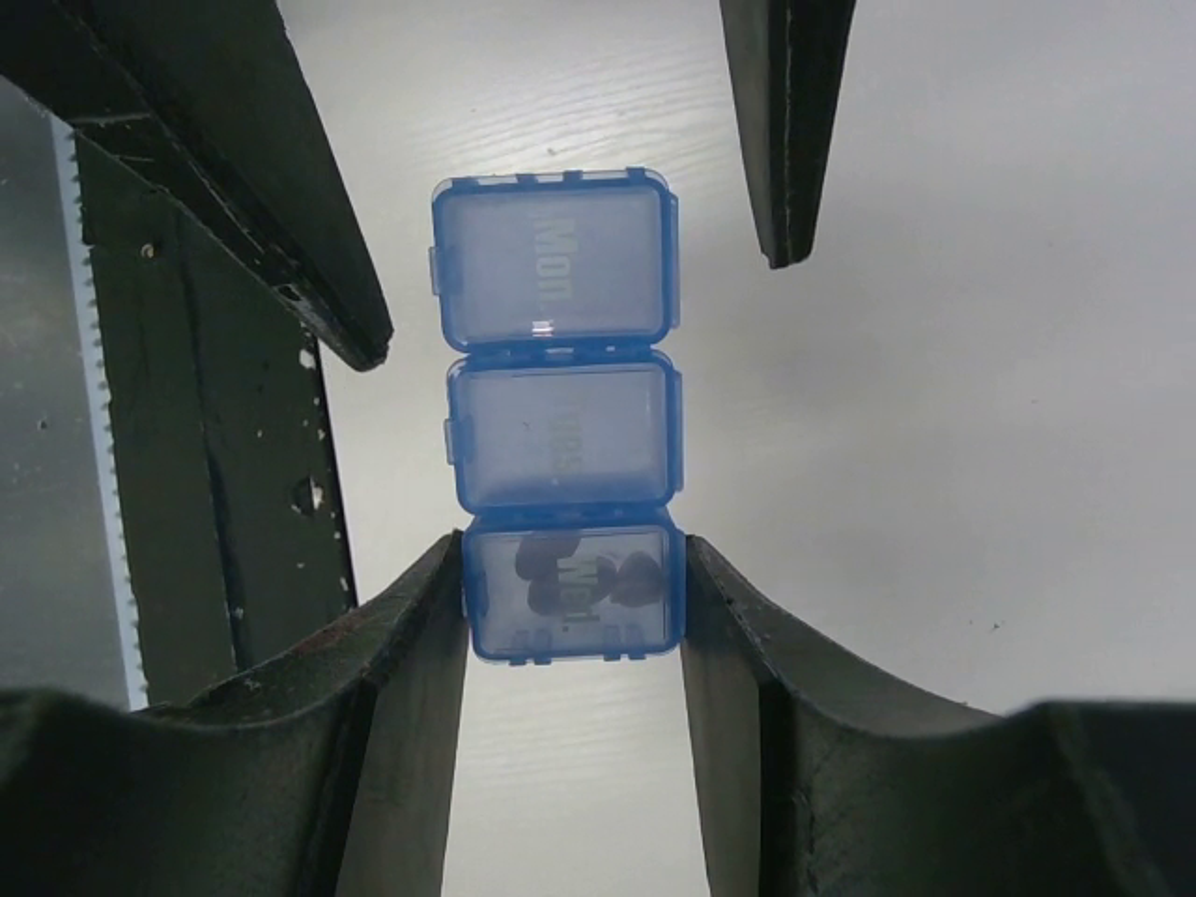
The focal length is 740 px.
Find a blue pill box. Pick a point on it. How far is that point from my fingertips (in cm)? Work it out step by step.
Where the fingertips would meet: at (579, 554), depth ≈ 14.9 cm
Blue pill box: at (554, 434), depth ≈ 12.5 cm
Forward = object depth − fingertip depth = 12.5 − 14.9 = -2.4 cm
Right of the fingertips ≈ -0.4 cm
Down from the fingertips ≈ -2.4 cm
Straight-line distance = √(forward² + right² + down²) = √((-2.4)² + (-0.4)² + (-2.4)²) = 3.4 cm
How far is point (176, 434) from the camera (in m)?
0.356
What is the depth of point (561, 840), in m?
0.319
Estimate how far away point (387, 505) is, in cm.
33.7
